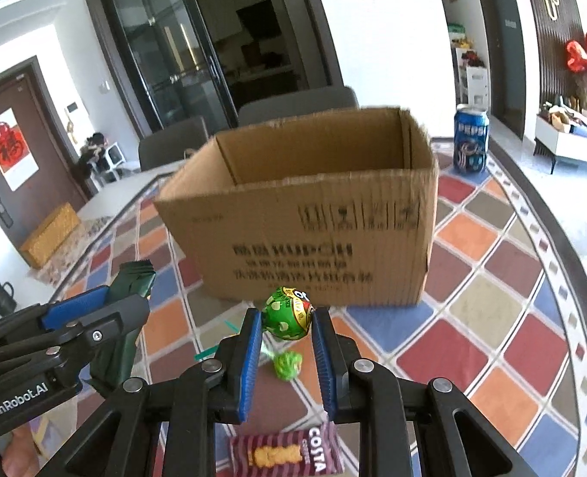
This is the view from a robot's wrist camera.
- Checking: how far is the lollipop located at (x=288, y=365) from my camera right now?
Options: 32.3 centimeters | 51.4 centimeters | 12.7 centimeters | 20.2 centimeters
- 20.2 centimeters
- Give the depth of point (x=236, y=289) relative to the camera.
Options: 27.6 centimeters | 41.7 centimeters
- 27.6 centimeters
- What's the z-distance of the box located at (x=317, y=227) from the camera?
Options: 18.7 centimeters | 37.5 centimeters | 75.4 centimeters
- 18.7 centimeters
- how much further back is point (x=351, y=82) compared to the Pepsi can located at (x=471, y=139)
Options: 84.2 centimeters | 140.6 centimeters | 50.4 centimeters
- 84.2 centimeters
